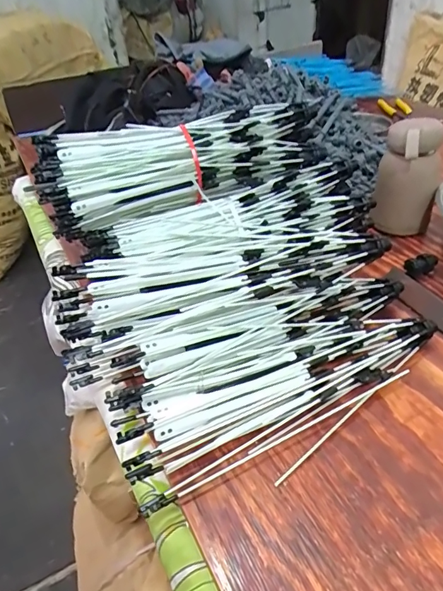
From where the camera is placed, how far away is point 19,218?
2.179 meters

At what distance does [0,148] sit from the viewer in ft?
7.301

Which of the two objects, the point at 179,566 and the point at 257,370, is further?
the point at 257,370

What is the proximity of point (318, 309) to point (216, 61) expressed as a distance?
3.003 feet

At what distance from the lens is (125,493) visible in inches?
27.85

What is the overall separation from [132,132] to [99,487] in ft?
1.769

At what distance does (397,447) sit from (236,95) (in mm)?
741

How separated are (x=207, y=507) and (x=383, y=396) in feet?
0.619

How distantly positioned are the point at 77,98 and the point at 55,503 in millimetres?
1001

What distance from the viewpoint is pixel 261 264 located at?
424 millimetres

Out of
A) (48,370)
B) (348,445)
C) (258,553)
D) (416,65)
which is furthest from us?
(416,65)

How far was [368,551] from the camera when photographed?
0.309m

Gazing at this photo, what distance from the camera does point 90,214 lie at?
494mm

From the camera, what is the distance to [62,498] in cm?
113.8

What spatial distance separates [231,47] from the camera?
1.130 metres

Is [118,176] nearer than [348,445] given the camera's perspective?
No

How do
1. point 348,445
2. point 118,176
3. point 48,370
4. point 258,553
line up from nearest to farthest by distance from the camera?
point 258,553
point 348,445
point 118,176
point 48,370

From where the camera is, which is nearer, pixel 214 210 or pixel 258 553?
pixel 258 553

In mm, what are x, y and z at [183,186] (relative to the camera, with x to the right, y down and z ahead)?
(-44, -127, 517)

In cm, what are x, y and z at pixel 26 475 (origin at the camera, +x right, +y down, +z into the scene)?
(-53.5, 49.4, 121.6)

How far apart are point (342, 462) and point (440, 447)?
82 millimetres

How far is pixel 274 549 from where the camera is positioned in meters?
0.316

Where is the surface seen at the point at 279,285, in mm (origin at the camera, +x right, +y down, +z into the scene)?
(57, -10, 432)
